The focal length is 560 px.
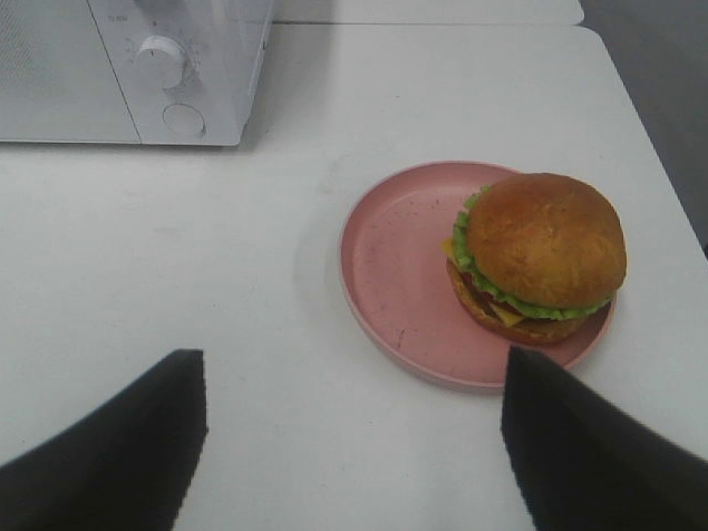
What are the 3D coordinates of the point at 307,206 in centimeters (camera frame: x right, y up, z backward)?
(-4.2, 5.3, -49.9)

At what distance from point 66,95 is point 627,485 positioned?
526 millimetres

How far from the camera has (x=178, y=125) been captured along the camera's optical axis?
0.50 metres

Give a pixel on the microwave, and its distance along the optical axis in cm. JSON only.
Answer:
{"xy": [214, 47], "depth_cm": 43.9}

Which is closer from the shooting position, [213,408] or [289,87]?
[213,408]

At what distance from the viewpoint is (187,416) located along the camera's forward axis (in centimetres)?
10.7

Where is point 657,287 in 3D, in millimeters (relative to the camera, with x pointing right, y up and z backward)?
(243, -17, -451)

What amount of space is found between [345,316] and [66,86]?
0.31m

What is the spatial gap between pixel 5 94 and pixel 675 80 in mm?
881

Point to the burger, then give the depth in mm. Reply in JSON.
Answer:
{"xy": [537, 257], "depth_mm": 345}

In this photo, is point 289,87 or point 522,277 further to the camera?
point 289,87

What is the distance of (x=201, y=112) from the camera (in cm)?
48.9

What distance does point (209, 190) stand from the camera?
1.673ft

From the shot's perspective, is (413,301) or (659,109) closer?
(413,301)

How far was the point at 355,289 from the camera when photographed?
1.421ft

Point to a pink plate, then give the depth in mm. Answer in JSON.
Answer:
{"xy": [389, 271], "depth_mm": 445}

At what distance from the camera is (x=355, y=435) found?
37.5cm

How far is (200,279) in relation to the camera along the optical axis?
1.475 ft

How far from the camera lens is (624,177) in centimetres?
52.6

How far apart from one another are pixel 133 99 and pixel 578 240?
379mm
